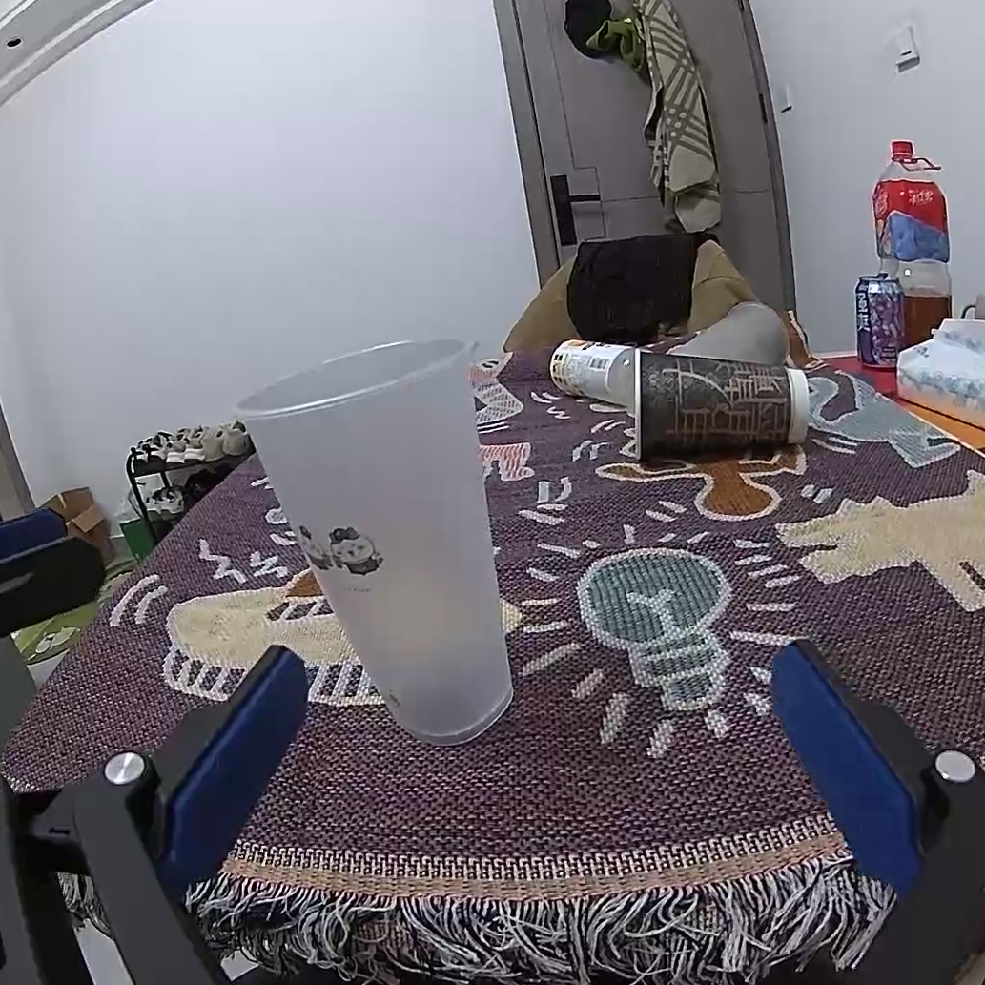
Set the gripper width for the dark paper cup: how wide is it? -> The true width of the dark paper cup is 7.2 cm.
